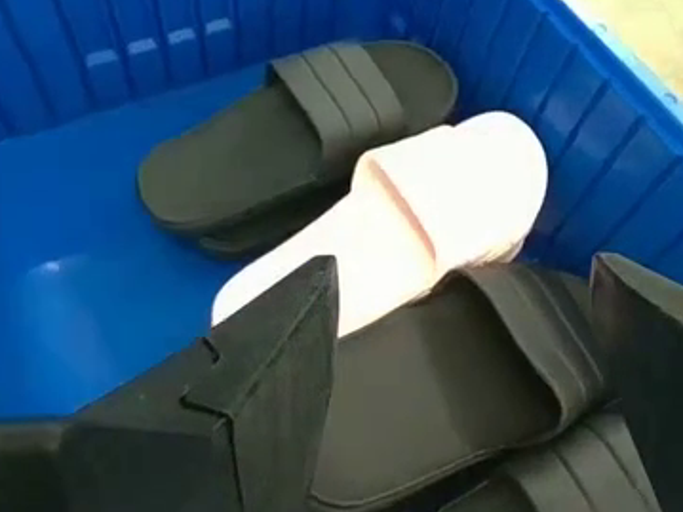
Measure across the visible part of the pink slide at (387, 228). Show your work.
Physical size: about 23.7 cm
Endpoints: (213, 309), (544, 156)
Size in pixels = sqrt((544 - 213)^2 + (309 - 156)^2) = 365 px
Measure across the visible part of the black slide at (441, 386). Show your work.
Physical size: about 9.0 cm
Endpoints: (404, 308), (477, 461)
Size in pixels = sqrt((477 - 404)^2 + (461 - 308)^2) = 170 px
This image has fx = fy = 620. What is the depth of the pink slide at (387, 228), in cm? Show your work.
Depth = focal length * physical size / size in pixels = 620 * 23.7 / 365 = 40.3 cm
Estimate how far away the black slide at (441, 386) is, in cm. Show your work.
Depth = focal length * physical size / size in pixels = 620 * 9.0 / 170 = 32.8 cm
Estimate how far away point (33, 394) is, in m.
0.408
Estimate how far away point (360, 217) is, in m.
0.401
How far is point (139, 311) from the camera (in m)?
0.450
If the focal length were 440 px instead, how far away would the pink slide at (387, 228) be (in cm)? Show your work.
Depth = focal length * physical size / size in pixels = 440 * 23.7 / 365 = 28.6 cm
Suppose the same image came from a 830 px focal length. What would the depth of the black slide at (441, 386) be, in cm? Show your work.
Depth = focal length * physical size / size in pixels = 830 * 9.0 / 170 = 43.9 cm
